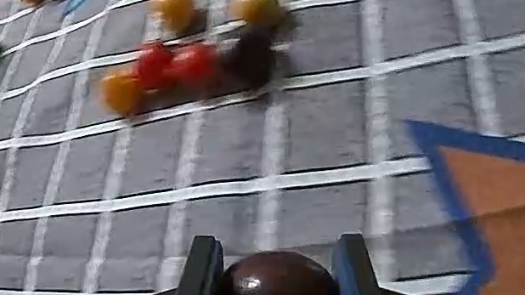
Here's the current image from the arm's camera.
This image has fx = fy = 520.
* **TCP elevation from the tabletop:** 3.7 cm
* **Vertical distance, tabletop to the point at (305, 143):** 0.0 cm
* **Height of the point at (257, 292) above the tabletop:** 6.1 cm
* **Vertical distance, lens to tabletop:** 15.5 cm
